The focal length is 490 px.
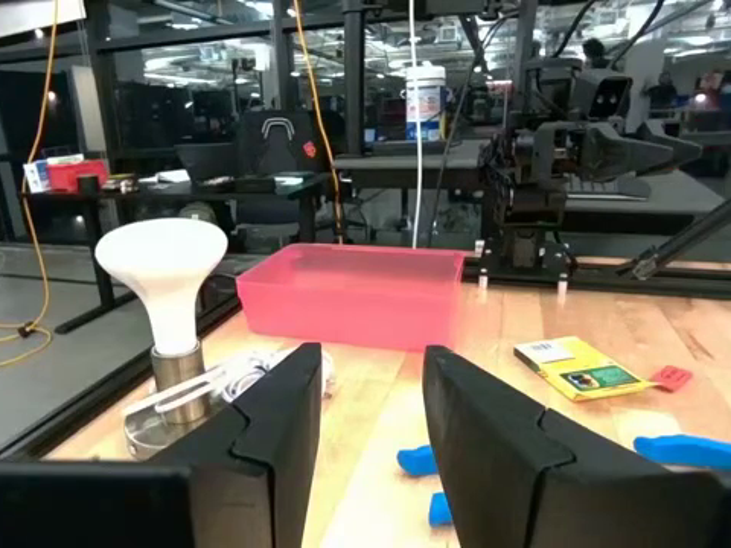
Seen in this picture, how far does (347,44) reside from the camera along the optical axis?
114.7 centimetres

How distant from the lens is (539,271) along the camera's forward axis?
0.734m

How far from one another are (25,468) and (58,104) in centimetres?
527.0

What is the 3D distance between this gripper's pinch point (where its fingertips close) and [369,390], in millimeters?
369

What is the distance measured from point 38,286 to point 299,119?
7.455ft

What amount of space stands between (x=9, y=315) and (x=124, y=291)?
69.2 cm

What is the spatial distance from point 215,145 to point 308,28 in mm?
1708

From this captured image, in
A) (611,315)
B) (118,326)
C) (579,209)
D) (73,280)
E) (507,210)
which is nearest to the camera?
(611,315)

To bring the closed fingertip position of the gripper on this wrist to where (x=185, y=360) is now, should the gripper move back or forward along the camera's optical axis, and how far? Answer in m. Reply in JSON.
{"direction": "forward", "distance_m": 0.264}

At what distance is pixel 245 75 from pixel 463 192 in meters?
3.391

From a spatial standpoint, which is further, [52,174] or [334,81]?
[334,81]

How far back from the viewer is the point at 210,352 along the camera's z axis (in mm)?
547

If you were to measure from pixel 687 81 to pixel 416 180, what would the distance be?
318.3 centimetres

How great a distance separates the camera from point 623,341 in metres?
0.568

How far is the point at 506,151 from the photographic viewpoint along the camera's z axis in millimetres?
681

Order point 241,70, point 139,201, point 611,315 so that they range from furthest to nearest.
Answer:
point 241,70 → point 139,201 → point 611,315

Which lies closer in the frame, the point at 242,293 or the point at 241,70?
the point at 242,293

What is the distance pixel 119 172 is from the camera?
4.264 metres

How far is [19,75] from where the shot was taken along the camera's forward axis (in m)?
4.243

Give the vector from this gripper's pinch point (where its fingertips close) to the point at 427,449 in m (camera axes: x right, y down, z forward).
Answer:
(0.044, 0.110, 0.258)

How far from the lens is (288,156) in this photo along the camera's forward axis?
3249 mm

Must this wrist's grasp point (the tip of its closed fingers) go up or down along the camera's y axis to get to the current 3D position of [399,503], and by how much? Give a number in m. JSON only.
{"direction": "down", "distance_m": 0.134}

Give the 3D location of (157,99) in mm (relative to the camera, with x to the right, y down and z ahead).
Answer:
(-1786, -1497, 4091)

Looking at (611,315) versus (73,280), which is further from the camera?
(73,280)

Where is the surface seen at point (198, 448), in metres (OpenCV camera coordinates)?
(-0.021, 0.022, 0.059)

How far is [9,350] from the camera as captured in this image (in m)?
2.429

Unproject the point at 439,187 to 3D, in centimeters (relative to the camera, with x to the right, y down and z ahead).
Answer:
(15.5, -18.3, 107.2)
